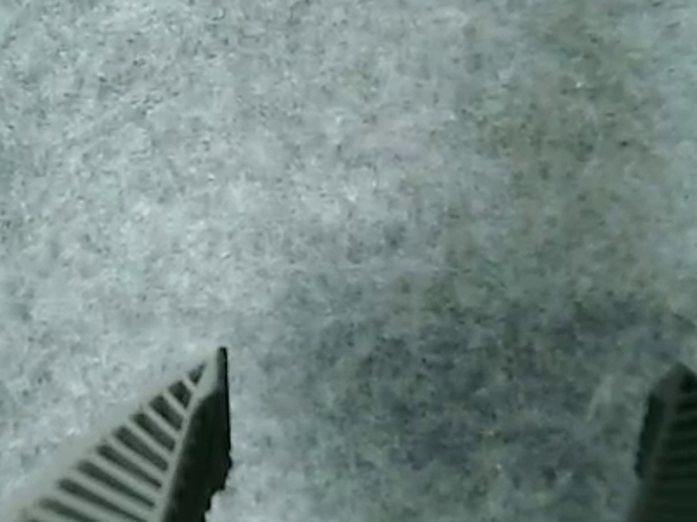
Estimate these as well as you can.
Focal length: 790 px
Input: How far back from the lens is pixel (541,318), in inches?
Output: 5.5 inches.
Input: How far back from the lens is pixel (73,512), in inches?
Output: 3.5 inches.
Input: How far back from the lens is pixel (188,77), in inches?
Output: 5.7 inches.
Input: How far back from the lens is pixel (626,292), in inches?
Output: 5.5 inches.
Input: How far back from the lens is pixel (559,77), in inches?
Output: 5.4 inches.
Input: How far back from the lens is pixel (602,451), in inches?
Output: 5.5 inches.
